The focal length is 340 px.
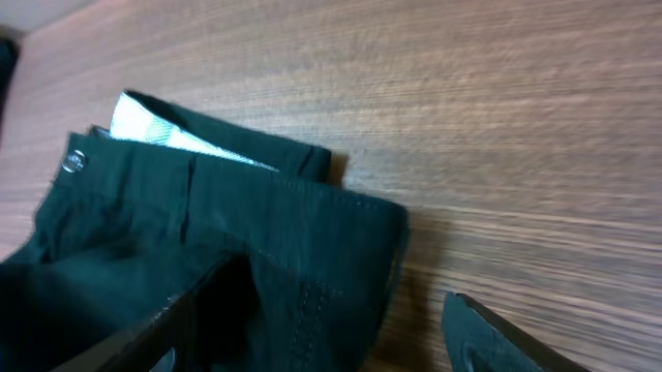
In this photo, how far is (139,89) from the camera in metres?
0.277

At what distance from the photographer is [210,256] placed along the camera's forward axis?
15.4 cm

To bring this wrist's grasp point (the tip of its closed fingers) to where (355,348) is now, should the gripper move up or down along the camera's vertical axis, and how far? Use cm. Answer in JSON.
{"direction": "down", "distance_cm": 2.4}

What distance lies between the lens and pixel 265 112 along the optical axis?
0.640ft

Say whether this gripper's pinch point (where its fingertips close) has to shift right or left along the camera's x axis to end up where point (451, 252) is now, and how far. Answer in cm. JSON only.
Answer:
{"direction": "right", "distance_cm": 4.7}

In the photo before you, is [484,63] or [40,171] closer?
[484,63]

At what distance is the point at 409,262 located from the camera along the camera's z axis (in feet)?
0.435

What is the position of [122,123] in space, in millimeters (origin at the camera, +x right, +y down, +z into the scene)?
(-137, -41, 223)

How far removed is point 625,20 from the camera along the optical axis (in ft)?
0.388

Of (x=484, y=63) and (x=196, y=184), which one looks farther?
(x=196, y=184)

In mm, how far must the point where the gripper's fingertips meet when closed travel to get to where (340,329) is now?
29

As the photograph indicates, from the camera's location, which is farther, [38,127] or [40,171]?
[38,127]

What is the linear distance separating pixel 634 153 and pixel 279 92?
15.9 centimetres

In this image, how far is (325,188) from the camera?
0.130 metres

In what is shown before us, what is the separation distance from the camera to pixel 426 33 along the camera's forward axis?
0.156 meters

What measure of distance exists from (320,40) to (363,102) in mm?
53

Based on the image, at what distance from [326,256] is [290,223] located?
0.022 meters

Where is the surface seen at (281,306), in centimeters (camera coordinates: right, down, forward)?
(-1.8, 4.8, 13.2)

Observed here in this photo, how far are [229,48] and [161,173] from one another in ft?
0.321

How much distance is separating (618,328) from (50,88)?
0.515m

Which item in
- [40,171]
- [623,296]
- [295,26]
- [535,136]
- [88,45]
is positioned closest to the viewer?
[623,296]

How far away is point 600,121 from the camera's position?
4.48 inches

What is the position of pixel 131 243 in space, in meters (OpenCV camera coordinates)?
(-0.113, 0.034, 0.193)

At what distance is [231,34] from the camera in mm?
233

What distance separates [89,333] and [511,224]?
0.640ft

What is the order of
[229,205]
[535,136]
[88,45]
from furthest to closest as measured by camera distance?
1. [88,45]
2. [229,205]
3. [535,136]

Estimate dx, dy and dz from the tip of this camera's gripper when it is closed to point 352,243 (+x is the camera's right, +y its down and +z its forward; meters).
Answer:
(0.009, -0.014, 0.025)
